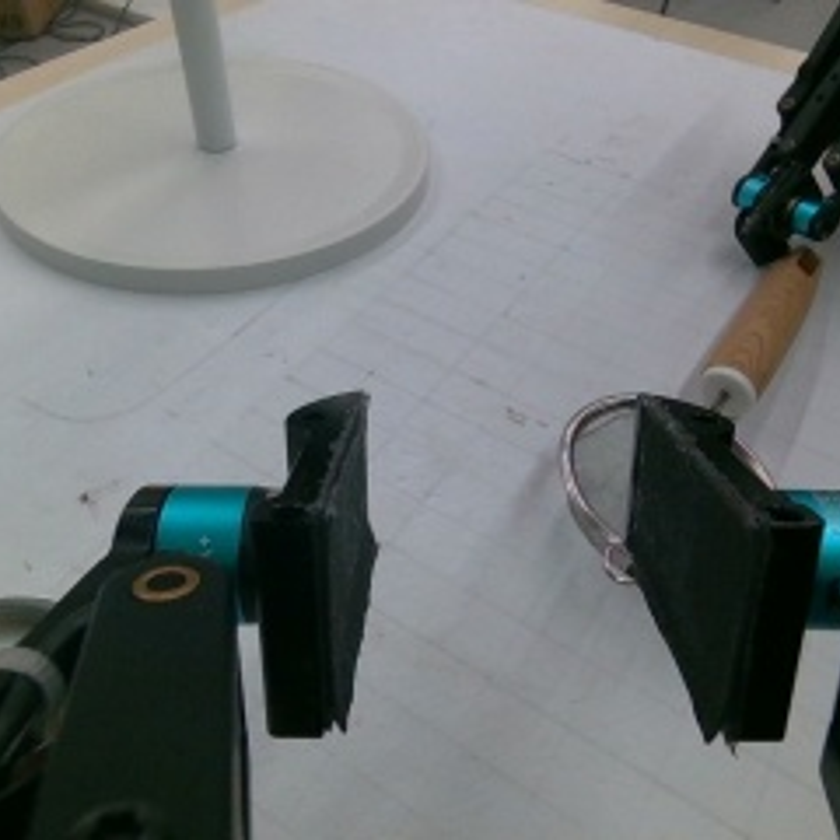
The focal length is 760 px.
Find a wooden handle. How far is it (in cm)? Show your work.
Location: (743, 362)
Endpoints: (735, 312), (789, 344)
Span in the image = sqrt((789 - 735)^2 + (344 - 312)^2) = 63 px
Real span ≈ 2.3 cm
Depth = focal length * real span / span in the image = 760 * 2.3 / 63 = 27.7 cm
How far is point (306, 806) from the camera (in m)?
0.184
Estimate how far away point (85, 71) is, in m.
0.458
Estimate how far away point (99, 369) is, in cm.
28.1
